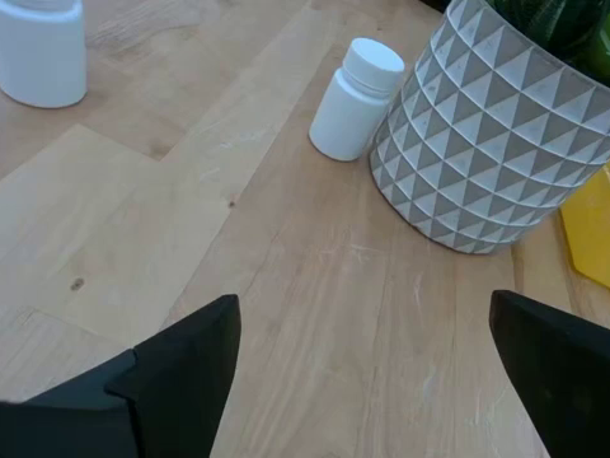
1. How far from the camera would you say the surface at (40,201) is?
0.188 m
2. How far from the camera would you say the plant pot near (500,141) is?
0.209 m
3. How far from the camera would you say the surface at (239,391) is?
0.166 m
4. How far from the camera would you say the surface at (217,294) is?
0.190 m
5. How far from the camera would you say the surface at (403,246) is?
0.255 m
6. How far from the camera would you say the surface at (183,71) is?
0.285 m
